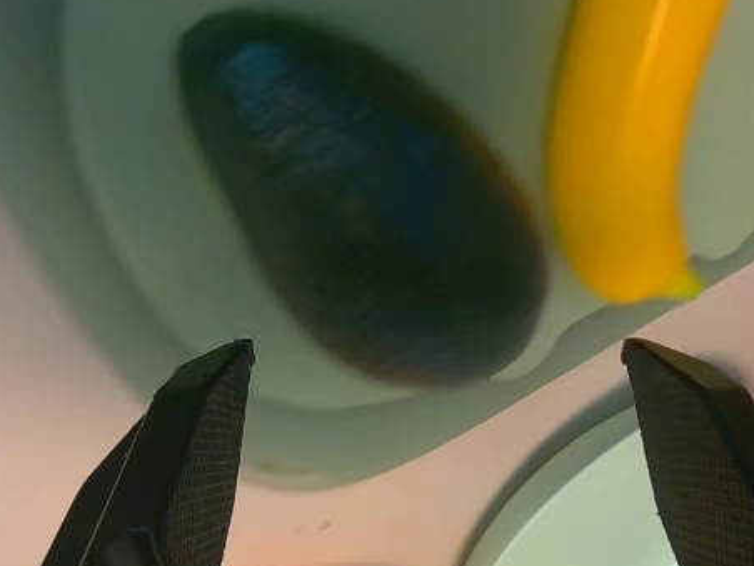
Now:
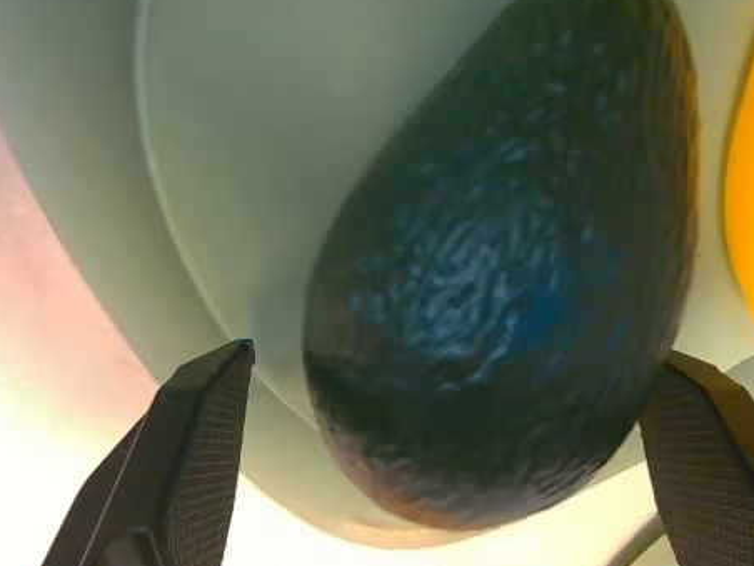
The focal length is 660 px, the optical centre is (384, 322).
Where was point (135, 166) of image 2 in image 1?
[52, 133]
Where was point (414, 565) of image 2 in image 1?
[308, 513]
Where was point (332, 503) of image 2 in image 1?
hidden
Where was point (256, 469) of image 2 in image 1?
hidden
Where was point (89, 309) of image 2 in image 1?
[6, 264]
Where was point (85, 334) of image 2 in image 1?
[2, 288]
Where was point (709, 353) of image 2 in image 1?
[551, 313]
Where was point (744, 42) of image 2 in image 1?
[557, 52]
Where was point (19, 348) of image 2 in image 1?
out of view
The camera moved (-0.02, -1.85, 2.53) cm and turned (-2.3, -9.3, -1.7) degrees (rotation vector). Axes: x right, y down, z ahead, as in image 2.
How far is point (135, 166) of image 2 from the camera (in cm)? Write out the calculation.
Same point in image 1: (52, 133)
Lens distortion: small
Without the rotation = (52, 133) rotated by (2.3, 9.3, 1.7) degrees = (180, 109)
Parallax in y = 109 - 166 = -57 px
Pixels from centre = 109 - 322 = -213 px
Depth = (focal length * move down - pixels from centre * move ahead) / parallax = (660 * (-1.85) - (-213) * 2.53) / (-57) = (-1221 - (-538.89)) / (-57) = -682.11 / (-57) = 12.0 cm
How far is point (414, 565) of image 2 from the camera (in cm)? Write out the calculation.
Same point in image 1: (308, 513)
Lens distortion: small
Without the rotation = (308, 513) rotated by (2.3, 9.3, 1.7) degrees = (411, 483)
Parallax in y = 483 - 565 = -82 px
Pixels from centre = 483 - 322 = 161 px
Depth = (focal length * move down - pixels from centre * move ahead) / parallax = (660 * (-1.85) - 161 * 2.53) / (-82) = (-1221 - 407.33) / (-82) = -1628.33 / (-82) = 19.9 cm
